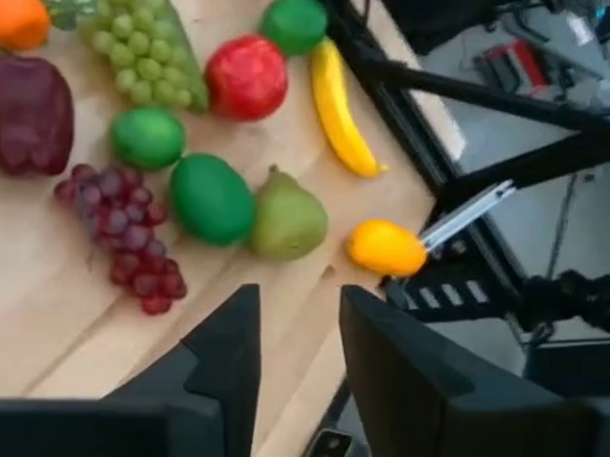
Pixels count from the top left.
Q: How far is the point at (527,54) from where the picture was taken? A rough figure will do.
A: 123 in
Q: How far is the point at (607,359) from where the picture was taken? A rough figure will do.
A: 89 in
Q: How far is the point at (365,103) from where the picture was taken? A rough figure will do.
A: 25 in
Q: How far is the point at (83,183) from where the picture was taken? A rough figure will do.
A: 12 in
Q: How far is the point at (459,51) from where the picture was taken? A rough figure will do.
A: 114 in
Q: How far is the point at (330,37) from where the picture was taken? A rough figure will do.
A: 24 in
